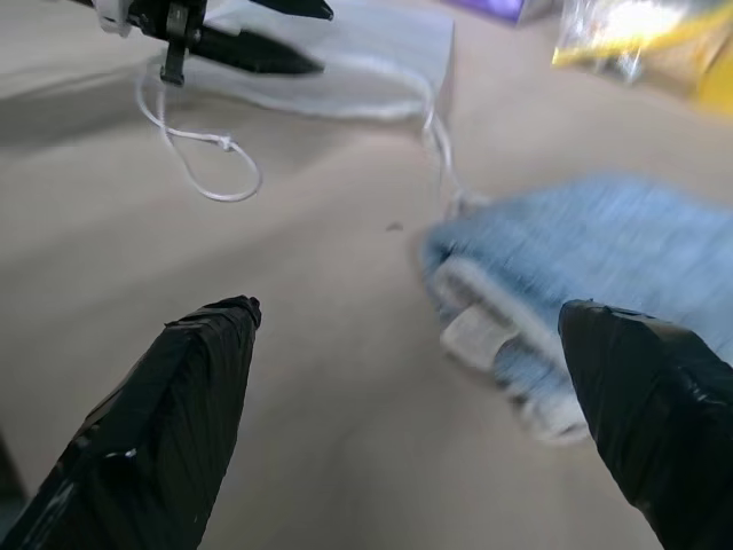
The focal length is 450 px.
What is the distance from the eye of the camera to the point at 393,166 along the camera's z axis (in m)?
0.251

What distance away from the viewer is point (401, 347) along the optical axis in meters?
0.171

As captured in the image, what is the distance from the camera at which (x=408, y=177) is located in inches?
9.67

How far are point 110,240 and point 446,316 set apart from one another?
148mm

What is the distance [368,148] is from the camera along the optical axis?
26.1cm

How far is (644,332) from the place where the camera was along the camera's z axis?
74 millimetres

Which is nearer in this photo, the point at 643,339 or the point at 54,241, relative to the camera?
the point at 643,339

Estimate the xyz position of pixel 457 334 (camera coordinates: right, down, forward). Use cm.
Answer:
(3.7, 2.3, 17.4)

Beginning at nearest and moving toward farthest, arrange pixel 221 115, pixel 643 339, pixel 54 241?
pixel 643 339 → pixel 54 241 → pixel 221 115

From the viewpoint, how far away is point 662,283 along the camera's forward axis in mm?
187

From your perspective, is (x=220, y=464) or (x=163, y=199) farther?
(x=163, y=199)

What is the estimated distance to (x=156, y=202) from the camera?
215 mm

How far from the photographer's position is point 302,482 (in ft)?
0.423

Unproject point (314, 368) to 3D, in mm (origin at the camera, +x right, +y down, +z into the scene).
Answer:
(-16, 33, 161)

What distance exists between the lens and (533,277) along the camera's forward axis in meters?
0.177

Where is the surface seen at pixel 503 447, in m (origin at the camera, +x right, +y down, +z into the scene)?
(0.047, 0.056, 0.147)

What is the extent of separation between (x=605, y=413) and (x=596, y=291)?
11.0 cm

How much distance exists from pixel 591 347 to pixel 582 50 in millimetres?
394

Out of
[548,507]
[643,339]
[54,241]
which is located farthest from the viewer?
[54,241]

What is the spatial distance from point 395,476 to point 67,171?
0.216 m

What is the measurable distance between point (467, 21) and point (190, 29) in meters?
0.288

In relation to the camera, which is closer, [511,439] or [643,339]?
[643,339]

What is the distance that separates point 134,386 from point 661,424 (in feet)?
0.251
